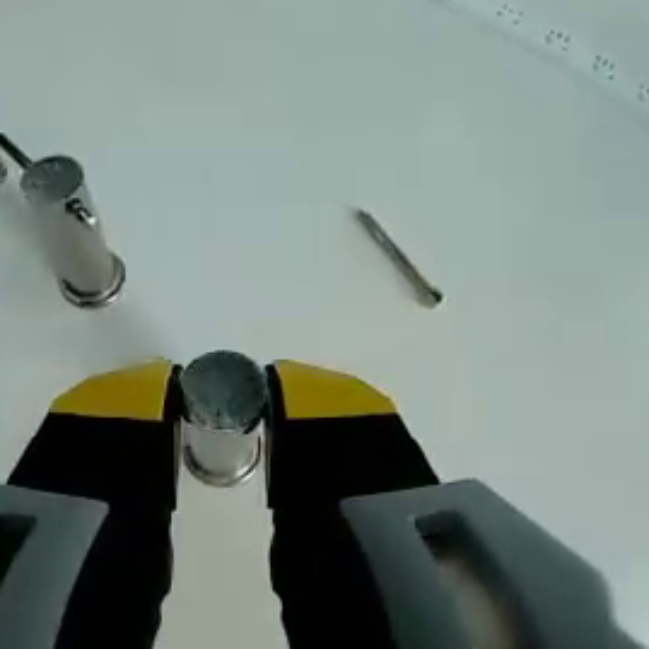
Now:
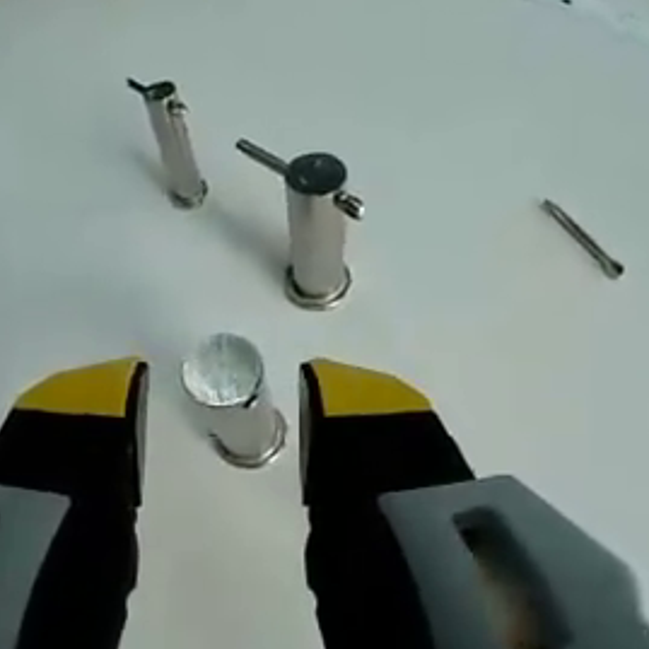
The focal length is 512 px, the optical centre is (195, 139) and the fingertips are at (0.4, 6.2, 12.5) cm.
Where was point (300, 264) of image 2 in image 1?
[60, 262]
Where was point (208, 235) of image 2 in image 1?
[5, 220]
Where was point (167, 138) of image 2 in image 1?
out of view
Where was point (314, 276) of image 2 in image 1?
[77, 275]
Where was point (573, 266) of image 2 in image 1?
[383, 286]
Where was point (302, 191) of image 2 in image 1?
[35, 198]
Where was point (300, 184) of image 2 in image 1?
[35, 189]
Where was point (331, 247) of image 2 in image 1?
[88, 248]
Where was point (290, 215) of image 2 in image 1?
[37, 216]
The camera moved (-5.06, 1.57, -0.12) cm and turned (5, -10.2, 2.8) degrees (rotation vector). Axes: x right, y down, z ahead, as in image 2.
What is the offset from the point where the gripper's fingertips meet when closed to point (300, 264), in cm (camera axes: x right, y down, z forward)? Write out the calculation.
Same point in image 1: (60, 262)
Lens distortion: small
With the camera's turn undone = (60, 262) rotated by (-5, 10.2, -2.8) degrees = (159, 310)
Disparity in x = 159 − 300 = -141 px
Pixels from centre = 159 − 195 = -36 px
Depth = (focal length × move right − pixels from centre × move ahead) ÷ disparity = (512 × (-5.06) − (-36) × (-0.12)) ÷ (-141) = (-2590.72 − 4.32) ÷ (-141) = -2595.04 ÷ (-141) = 18.4 cm
Right of the camera ≈ 3.9 cm
Down from the camera ≈ 4.7 cm
Offset = (right, down, depth) − fingertips = (3.9, 4.7, 18.4) − (0.4, 6.2, 12.5) = (3.5, -1.5, 5.9) cm
Between the fingers? no
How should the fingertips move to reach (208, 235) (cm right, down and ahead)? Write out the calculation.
Same point in image 1: (5, 220)
Lens distortion: too large to triangulate
Estimated depth ≈ 22.3 cm
Right of the camera = (x − centre x) × depth ÷ focal length = (208 − 195) × 22.3 ÷ 512 = 0.6 cm
Down from the camera = (y − centre y) × depth ÷ focal length = (235 − 139) × 22.3 ÷ 512 = 4.2 cm
Offset = (right, down, depth) − fingertips = (0.6, 4.2, 22.3) − (0.4, 6.2, 12.5) = (0.2, -2.0, 9.8) cm
Between the fingers? no
